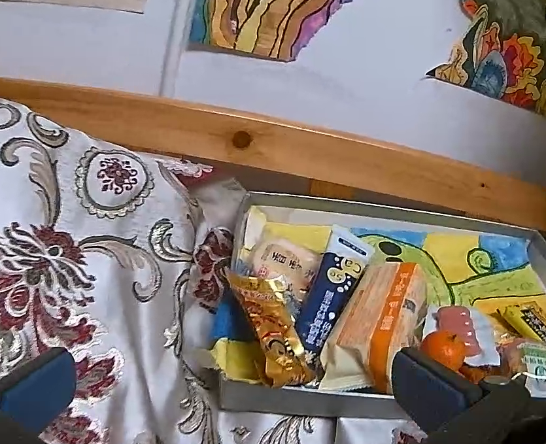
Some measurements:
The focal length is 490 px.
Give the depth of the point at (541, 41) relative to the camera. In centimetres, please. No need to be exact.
55 cm

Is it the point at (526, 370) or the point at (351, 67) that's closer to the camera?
the point at (526, 370)

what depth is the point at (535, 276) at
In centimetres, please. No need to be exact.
49 cm

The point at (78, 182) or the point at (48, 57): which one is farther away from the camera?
the point at (48, 57)

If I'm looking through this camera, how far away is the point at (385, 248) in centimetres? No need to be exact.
51 cm

